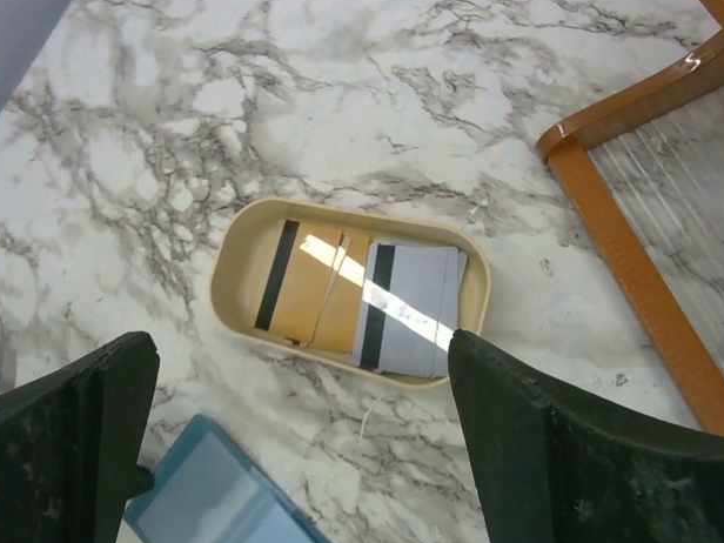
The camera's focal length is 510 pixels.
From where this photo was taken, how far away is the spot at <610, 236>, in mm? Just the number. 309
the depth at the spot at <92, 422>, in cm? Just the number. 10
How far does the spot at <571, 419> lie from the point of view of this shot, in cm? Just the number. 8
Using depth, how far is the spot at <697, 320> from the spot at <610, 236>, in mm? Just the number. 68
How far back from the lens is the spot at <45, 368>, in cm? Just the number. 44
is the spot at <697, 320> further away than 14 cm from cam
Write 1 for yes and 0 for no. 1
